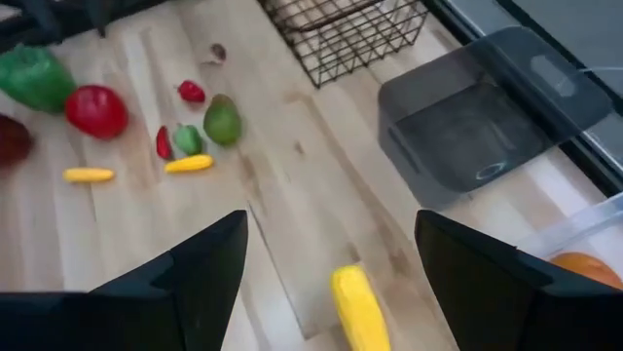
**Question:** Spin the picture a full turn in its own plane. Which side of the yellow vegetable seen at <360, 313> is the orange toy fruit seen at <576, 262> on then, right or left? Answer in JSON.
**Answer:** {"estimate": "right"}

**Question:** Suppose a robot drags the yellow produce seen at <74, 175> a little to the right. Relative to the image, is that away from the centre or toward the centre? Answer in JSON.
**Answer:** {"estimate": "toward the centre"}

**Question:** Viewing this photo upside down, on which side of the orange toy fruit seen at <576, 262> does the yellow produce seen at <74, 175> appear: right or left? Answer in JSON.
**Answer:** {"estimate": "right"}

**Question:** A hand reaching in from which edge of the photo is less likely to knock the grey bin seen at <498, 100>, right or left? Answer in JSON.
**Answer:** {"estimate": "left"}

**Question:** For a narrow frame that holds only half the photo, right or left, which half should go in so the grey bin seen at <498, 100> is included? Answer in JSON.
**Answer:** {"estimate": "right"}

